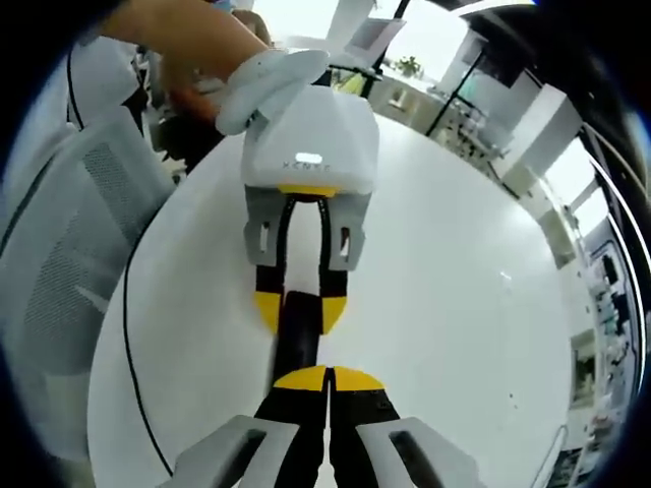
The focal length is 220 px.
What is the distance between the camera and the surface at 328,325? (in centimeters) 18.6 centimeters
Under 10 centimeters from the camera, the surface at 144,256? no
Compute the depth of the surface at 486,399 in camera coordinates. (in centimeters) 20.9 centimeters
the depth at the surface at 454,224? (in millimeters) 355 millimeters
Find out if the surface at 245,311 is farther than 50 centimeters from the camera no
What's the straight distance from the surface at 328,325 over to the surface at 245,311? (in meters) 0.083 meters
